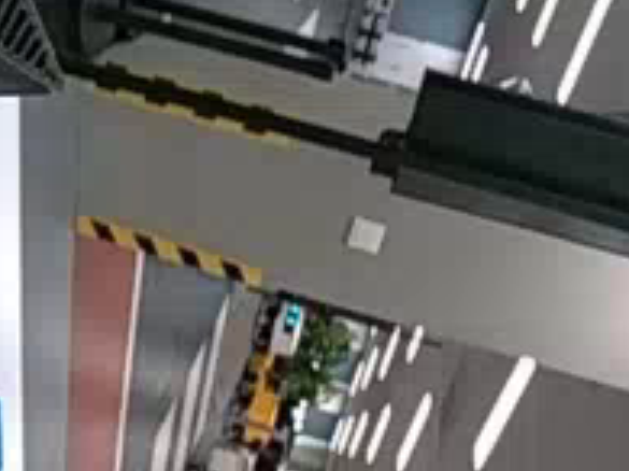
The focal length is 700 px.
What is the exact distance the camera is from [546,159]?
68.33 inches

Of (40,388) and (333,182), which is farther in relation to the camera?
(40,388)

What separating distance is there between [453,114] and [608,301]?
4.255 ft

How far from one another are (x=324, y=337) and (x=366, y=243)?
843.5 centimetres

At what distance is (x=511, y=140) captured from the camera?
1742 mm

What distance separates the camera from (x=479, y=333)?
9.173 ft

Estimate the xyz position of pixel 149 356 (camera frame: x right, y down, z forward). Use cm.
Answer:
(-113.0, 83.9, 475.3)

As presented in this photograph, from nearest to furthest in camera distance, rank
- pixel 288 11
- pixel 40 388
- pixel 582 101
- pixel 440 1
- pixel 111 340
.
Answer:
1. pixel 40 388
2. pixel 111 340
3. pixel 582 101
4. pixel 288 11
5. pixel 440 1

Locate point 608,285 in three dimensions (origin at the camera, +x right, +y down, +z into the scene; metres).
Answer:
(1.101, 0.191, 2.605)

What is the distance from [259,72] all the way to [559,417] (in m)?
2.750

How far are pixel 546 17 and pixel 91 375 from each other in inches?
244.65

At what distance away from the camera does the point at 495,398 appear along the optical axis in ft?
18.255

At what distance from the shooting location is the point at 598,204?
172.1 cm

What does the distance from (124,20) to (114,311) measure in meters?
1.745

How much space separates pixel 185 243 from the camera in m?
2.834

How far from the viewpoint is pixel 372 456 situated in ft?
32.134

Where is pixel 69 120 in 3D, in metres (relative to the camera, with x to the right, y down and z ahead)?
(-0.896, -0.415, 2.589)

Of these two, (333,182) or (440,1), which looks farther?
(440,1)

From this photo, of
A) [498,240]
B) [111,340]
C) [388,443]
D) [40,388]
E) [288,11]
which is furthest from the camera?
[388,443]

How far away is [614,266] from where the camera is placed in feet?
8.421

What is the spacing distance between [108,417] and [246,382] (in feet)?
20.999

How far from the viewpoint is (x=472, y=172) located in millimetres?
1730
